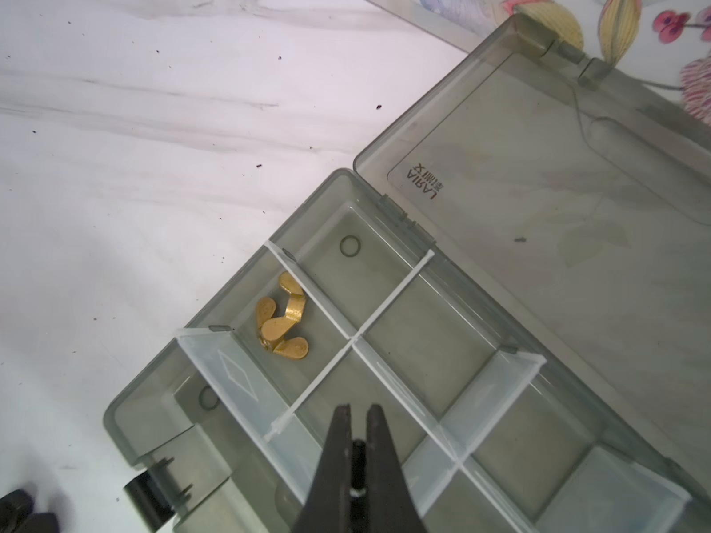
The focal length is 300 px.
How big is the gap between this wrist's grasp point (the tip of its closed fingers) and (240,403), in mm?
88

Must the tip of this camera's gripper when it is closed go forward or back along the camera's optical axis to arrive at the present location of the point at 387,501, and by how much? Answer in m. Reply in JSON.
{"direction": "back", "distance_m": 0.034}

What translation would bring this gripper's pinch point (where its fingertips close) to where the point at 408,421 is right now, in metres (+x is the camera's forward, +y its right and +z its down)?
(0.098, 0.033, 0.044)

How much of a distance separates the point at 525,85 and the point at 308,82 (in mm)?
178

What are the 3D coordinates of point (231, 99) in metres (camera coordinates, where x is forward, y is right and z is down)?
(0.257, -0.107, -0.135)

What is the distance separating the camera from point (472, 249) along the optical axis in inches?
8.37

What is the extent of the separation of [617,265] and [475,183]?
4.25 inches

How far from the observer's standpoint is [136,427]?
0.573 ft

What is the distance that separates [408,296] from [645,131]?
8.34 inches

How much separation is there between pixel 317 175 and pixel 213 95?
0.396 ft

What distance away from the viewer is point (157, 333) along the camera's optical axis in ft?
0.737

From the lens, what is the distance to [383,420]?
0.089 meters

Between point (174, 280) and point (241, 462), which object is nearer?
point (241, 462)

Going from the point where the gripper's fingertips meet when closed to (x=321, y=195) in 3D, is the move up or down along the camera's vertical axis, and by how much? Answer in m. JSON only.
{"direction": "up", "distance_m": 0.090}

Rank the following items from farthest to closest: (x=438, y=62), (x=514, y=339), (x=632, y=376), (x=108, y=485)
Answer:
(x=438, y=62) > (x=108, y=485) > (x=632, y=376) > (x=514, y=339)

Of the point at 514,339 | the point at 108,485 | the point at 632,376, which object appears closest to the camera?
the point at 514,339

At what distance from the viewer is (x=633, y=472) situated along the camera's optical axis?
0.152 metres

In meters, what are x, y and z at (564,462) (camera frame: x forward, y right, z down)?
(0.183, 0.127, 0.111)

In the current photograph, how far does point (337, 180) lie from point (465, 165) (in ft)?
0.342

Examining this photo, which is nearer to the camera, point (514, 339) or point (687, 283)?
point (514, 339)

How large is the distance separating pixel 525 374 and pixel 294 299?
13.8 cm

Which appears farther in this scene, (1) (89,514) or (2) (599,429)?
(1) (89,514)

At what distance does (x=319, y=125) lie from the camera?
24.5cm

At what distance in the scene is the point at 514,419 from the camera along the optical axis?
19.0cm

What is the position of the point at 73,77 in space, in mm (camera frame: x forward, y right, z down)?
(277, -263, -164)

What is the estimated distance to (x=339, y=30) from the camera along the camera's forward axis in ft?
0.857

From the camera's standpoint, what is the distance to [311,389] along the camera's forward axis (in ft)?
0.595
